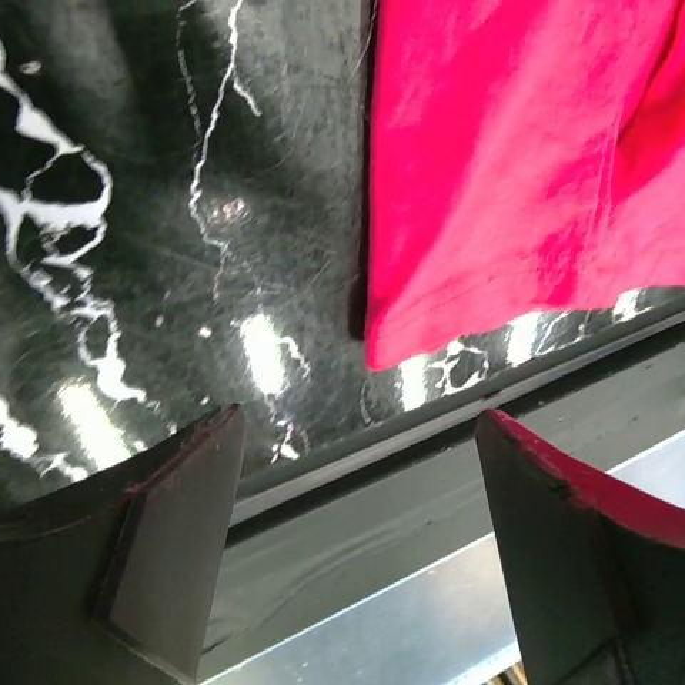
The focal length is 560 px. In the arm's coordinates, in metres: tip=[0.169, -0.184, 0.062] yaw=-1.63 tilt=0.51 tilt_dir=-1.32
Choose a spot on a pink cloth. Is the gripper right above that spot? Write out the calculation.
Pink cloth: at (575, 153)
Where the gripper would land: (284, 309)
Offset right in the image ≈ 0.103 m
Offset up in the image ≈ 0.041 m
Image right, in the arm's axes = (cos(yaw), sin(yaw)) = (cos(-1.63), sin(-1.63)) = (-0.059, -0.998)
Image up, in the arm's axes = (-sin(yaw), cos(yaw)) = (0.998, -0.059)
Move = offset right * image right + offset up * image up = 0.103 * (-0.059, -0.998) + 0.041 * (0.998, -0.059) = (0.035, -0.105) m
Goal = tip + move = (0.169, -0.184) + (0.035, -0.105) = (0.204, -0.289) m
Length of the move = sqrt(0.035^2 + (-0.105)^2) = 0.111 m
Lined up (within 0.02 m)? 0.111 >= 0.02, so no
